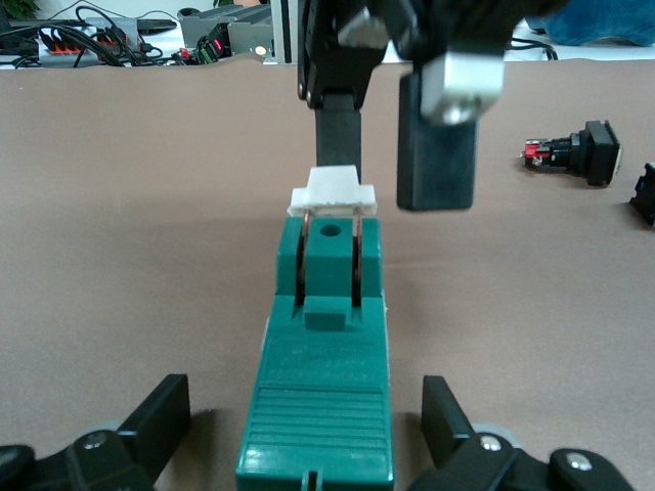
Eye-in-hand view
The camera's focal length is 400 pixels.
Input: Point to the white lever.
Output: x=333, y=193
Input: Quick one: depth of the tape at x=381, y=316 (inches)?
Output: The camera can't see the tape from here.
